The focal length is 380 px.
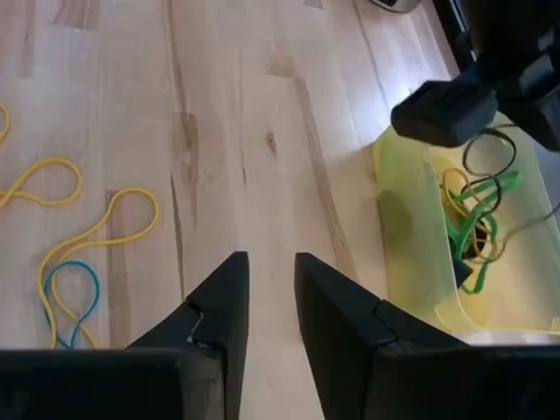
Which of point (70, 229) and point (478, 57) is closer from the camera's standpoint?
point (70, 229)

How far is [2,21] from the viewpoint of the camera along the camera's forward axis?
23.9 cm

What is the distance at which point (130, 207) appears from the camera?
0.24 metres

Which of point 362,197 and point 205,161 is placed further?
point 362,197

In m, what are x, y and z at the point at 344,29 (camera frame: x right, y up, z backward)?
(0.067, 0.189, -0.404)

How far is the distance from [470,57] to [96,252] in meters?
0.47

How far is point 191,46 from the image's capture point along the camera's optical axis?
305 millimetres

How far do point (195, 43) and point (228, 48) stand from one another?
0.03 m

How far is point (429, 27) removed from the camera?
0.48 metres

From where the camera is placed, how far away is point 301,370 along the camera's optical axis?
253 millimetres

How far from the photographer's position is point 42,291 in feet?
0.65

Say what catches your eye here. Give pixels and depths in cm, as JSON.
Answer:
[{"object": "open bin", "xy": [543, 263], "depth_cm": 32.8}]

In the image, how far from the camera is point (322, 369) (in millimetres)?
85

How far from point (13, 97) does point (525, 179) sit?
1.324 feet

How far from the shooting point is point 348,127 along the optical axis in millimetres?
353

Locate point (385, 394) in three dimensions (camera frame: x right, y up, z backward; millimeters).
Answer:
(15, -27, -57)

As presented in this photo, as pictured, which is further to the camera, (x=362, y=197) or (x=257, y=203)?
(x=362, y=197)

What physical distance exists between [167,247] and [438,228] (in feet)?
0.61
